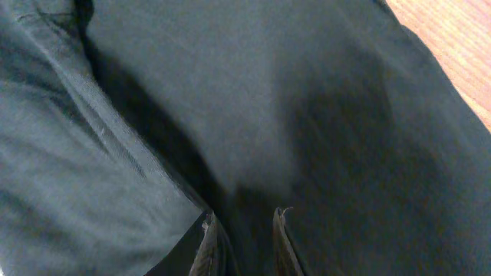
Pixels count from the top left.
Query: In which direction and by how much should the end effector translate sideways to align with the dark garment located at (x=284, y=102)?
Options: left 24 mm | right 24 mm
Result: right 24 mm
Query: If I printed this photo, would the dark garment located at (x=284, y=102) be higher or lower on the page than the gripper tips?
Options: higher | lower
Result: higher
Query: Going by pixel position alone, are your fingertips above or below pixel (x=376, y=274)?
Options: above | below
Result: above
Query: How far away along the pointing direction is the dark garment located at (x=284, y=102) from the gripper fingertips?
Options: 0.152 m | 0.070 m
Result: 0.070 m
